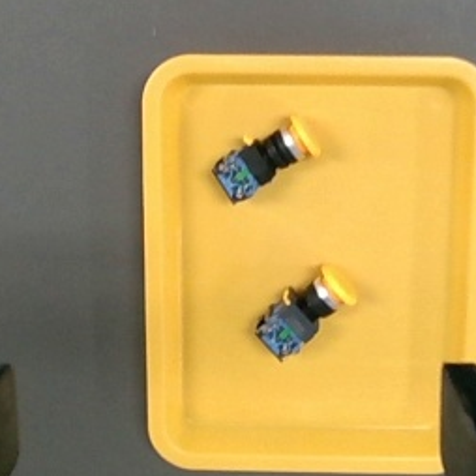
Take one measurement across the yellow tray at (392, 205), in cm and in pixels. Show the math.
True size ≈ 33.0 cm
Edges: (315, 470), (319, 56)
Apparent size = sqrt((319 - 315)^2 + (470 - 56)^2) = 414 px
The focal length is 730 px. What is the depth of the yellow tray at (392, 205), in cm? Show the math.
Depth = focal length * true size / apparent size = 730 * 33.0 / 414 = 58.2 cm
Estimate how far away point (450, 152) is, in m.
0.574
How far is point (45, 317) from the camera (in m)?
0.604
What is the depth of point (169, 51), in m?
0.574
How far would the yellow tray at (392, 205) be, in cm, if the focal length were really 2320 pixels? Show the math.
Depth = focal length * true size / apparent size = 2320 * 33.0 / 414 = 184.9 cm
